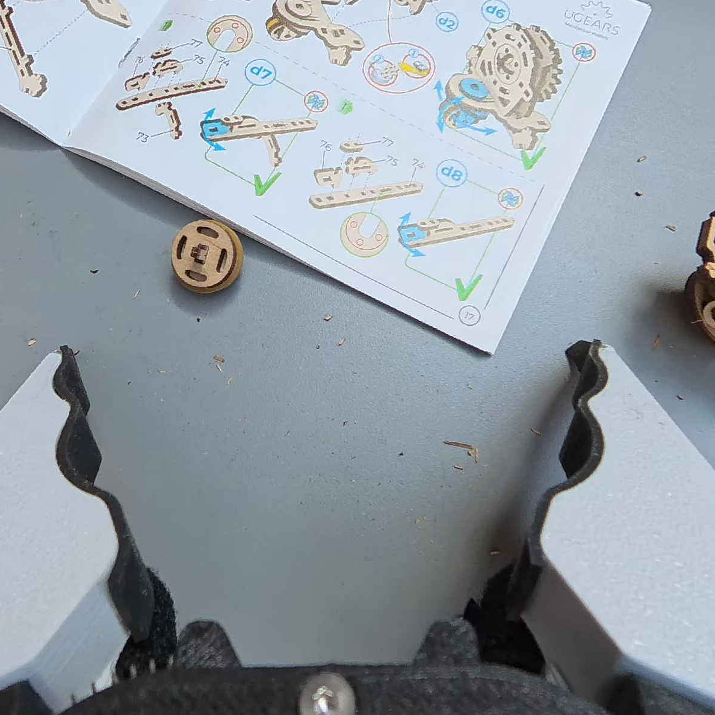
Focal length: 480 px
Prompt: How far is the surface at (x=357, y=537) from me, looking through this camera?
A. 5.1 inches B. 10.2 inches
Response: A. 5.1 inches

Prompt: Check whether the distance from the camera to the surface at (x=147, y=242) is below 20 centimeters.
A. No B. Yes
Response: B. Yes

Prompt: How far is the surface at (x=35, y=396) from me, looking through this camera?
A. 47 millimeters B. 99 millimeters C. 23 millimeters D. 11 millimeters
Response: B. 99 millimeters

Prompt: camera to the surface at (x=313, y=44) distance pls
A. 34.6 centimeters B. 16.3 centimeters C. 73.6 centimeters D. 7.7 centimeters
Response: B. 16.3 centimeters

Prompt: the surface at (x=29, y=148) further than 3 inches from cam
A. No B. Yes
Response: B. Yes

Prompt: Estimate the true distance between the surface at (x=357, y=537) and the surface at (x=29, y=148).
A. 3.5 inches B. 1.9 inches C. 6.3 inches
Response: C. 6.3 inches

